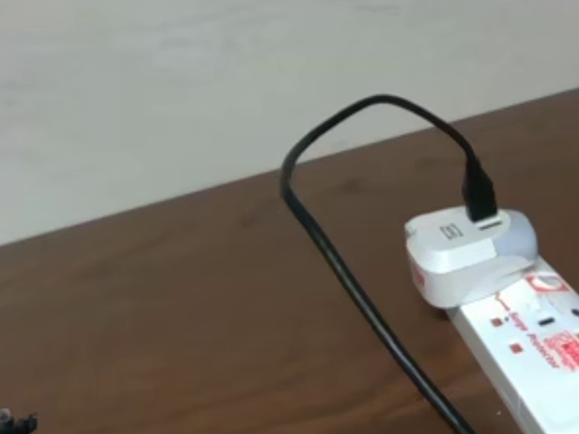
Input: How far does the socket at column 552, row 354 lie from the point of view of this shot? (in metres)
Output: about 0.29 metres
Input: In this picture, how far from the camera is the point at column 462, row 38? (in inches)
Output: about 23 inches
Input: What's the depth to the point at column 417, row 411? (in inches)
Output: about 12 inches
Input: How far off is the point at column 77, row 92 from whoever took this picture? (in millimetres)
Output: about 567 millimetres
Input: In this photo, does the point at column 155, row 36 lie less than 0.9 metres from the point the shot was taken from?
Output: yes
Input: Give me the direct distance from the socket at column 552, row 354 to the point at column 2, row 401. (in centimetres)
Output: about 33 centimetres
